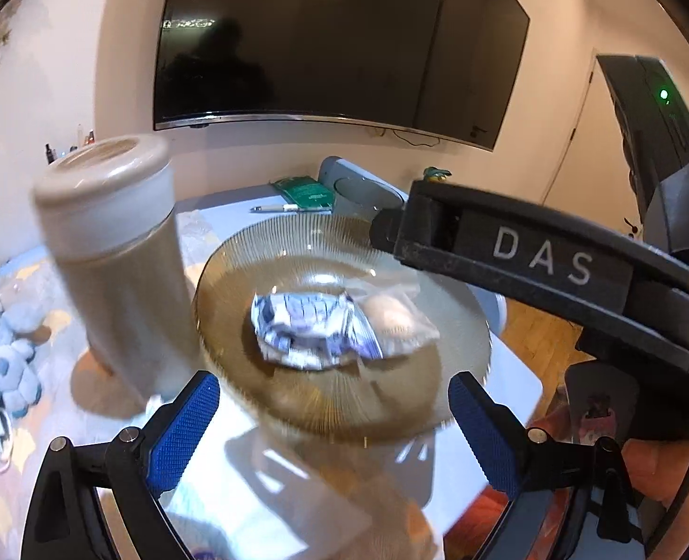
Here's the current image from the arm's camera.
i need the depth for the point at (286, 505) 15.8 cm
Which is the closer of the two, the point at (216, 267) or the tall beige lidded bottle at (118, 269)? the tall beige lidded bottle at (118, 269)
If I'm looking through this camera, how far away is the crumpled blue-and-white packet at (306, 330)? 23.5 cm
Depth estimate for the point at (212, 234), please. 37.9 cm
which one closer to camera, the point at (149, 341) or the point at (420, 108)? the point at (149, 341)
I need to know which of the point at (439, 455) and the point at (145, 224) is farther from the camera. the point at (439, 455)
